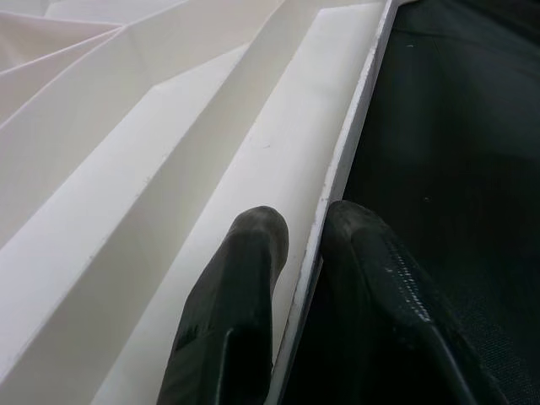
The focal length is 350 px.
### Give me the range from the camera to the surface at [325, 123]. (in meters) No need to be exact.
0.18 m.

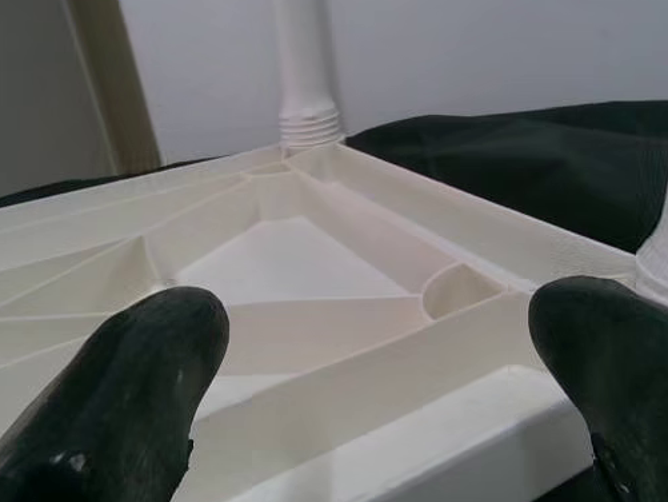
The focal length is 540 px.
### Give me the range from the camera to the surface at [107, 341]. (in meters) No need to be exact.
0.07 m.

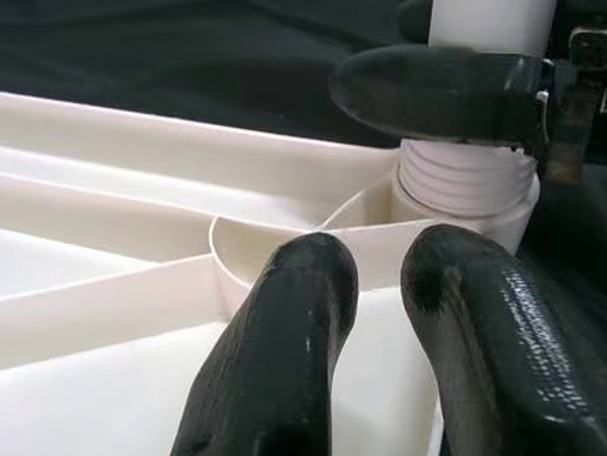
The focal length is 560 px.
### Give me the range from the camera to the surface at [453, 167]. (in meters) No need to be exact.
0.17 m.

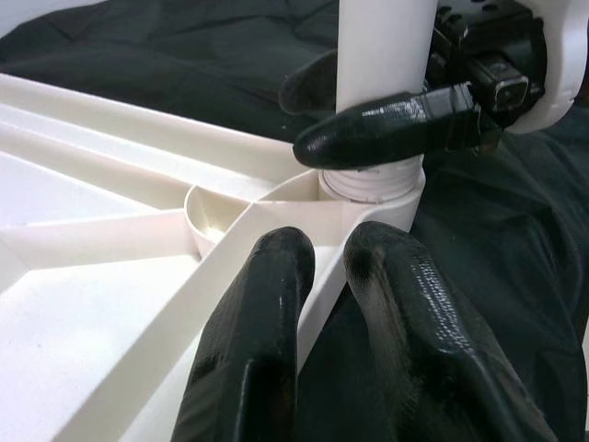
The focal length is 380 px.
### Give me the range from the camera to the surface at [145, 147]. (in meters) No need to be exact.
0.24 m.

